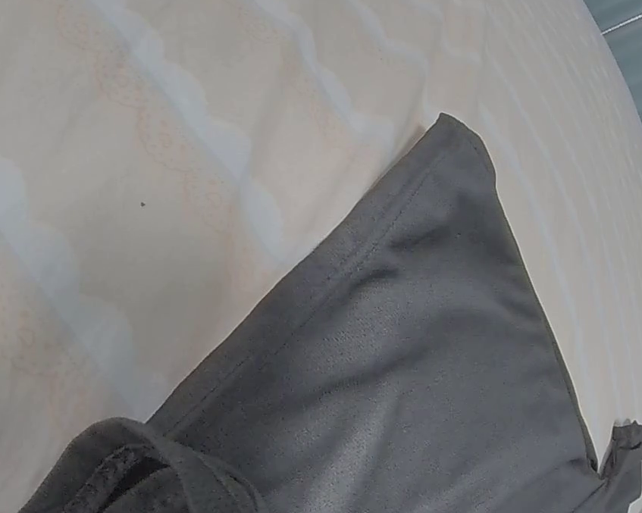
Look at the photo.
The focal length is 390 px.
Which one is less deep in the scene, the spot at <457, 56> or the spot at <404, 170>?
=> The spot at <404, 170>
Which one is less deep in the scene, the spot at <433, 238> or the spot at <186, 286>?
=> The spot at <186, 286>
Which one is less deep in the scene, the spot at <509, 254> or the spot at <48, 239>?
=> The spot at <48, 239>
